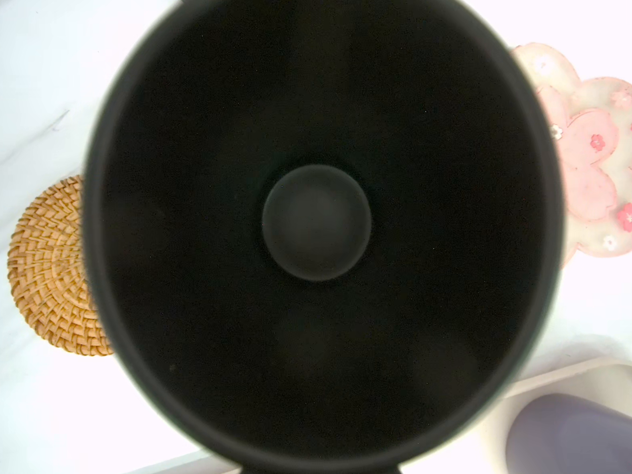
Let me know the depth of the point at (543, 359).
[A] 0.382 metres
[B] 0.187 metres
B
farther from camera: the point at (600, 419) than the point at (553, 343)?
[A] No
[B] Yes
A
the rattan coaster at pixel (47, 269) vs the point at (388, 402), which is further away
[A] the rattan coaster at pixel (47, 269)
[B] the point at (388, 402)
A
